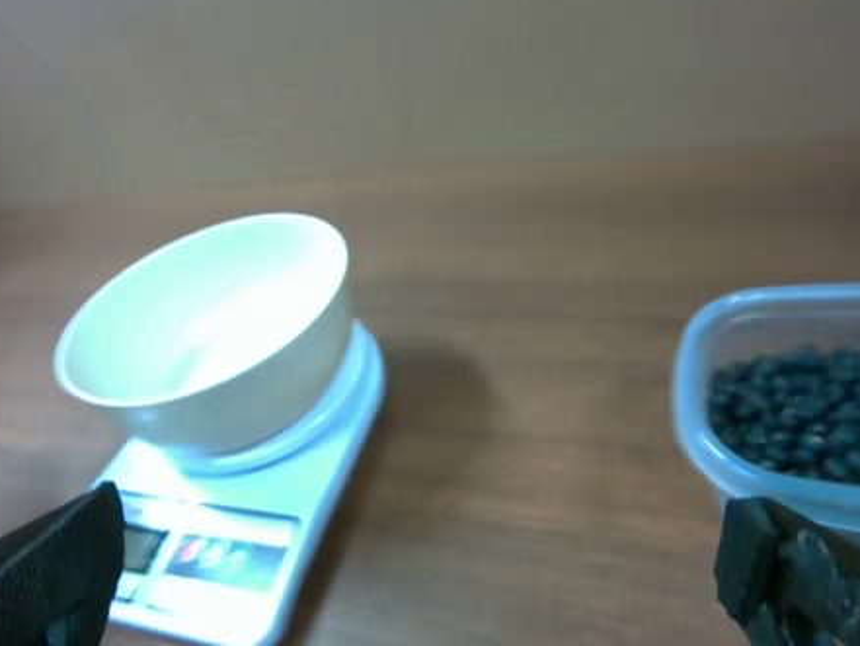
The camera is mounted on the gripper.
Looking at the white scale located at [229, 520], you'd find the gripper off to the right in this shot.
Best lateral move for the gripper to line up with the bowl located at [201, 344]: left.
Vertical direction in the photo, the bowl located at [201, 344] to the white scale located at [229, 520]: down.
